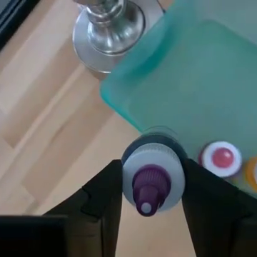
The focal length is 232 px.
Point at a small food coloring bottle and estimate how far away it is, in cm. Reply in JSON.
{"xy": [153, 178], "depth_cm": 8.5}
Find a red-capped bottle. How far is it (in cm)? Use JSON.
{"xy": [220, 158], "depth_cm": 17.8}
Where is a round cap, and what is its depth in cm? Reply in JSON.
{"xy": [129, 175], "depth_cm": 9.2}
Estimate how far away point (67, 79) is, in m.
0.35
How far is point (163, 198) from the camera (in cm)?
8.2
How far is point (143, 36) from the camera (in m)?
0.27
